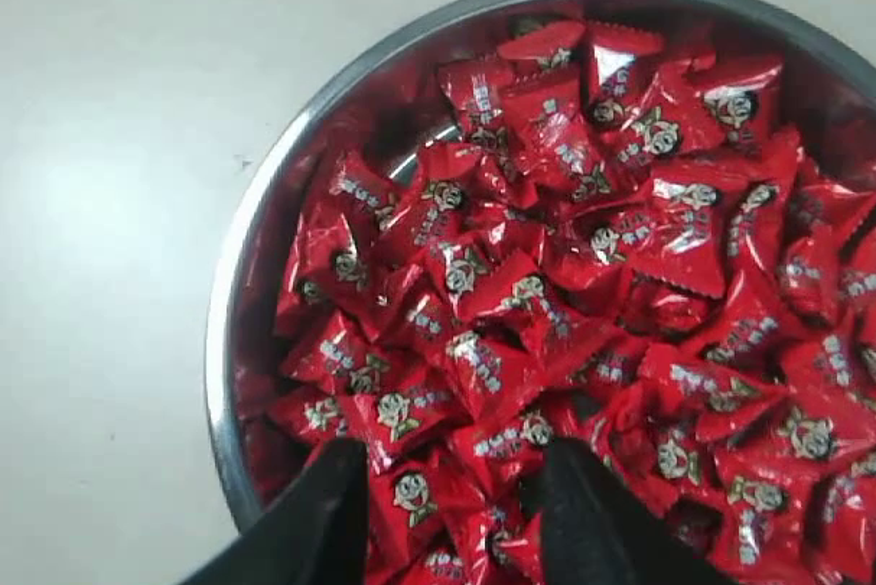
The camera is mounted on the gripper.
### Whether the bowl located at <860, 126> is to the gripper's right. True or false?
true

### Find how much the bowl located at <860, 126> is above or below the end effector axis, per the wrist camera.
up: 4.4 centimetres

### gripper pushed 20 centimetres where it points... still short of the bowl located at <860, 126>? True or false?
false

